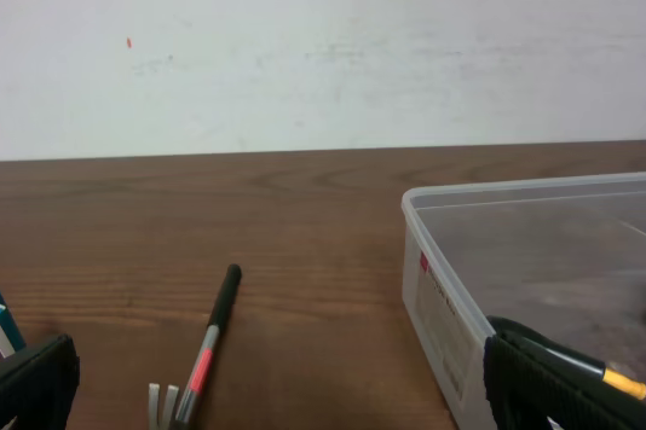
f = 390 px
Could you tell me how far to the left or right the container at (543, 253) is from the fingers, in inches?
Close to 9.2 in to the right.
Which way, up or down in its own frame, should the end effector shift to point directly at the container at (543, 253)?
Move down.
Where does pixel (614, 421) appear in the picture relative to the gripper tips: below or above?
In the picture, pixel (614, 421) is below the gripper tips.
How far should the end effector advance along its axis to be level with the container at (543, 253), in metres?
About 0.236 m.
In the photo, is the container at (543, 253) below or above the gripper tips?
In the photo, the container at (543, 253) is above the gripper tips.
